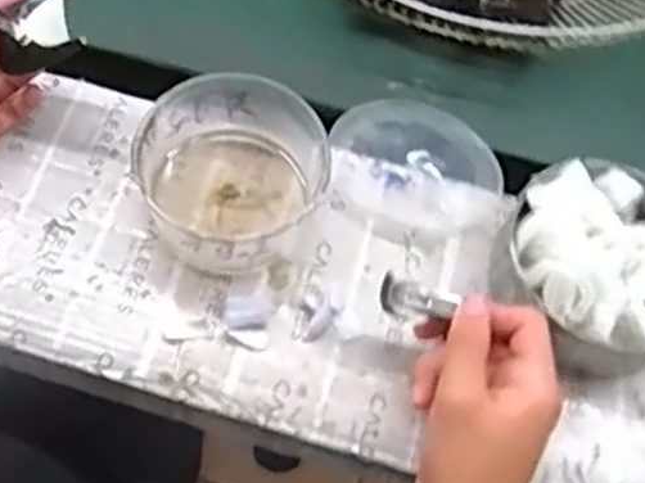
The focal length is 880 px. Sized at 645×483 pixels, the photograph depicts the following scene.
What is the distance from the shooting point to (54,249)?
21.79 inches

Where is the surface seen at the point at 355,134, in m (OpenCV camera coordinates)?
(0.023, -0.076, 0.619)

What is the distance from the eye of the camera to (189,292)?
1.804 ft

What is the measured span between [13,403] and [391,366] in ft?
2.65

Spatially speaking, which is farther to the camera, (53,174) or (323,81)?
(323,81)

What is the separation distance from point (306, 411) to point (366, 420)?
35mm

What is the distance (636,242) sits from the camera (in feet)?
1.79

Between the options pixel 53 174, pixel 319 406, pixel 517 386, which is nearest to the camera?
pixel 517 386

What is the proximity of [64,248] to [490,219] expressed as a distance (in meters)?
0.28

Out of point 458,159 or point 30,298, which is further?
point 458,159

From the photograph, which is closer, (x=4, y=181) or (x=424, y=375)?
(x=424, y=375)

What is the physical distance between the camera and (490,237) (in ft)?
1.92

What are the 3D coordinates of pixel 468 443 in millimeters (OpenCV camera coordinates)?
(73, 103, 470)

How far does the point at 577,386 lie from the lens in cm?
56.2

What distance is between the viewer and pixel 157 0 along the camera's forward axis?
28.19 inches

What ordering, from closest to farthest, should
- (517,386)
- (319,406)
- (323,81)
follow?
(517,386) → (319,406) → (323,81)

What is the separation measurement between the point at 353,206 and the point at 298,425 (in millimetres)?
150

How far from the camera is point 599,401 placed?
1.826 ft

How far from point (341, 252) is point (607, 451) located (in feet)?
0.63

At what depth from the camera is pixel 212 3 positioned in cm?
71.3

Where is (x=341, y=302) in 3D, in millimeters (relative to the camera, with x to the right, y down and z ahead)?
(11, 37, 548)

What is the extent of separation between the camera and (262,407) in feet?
1.73

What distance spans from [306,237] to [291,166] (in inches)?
1.92
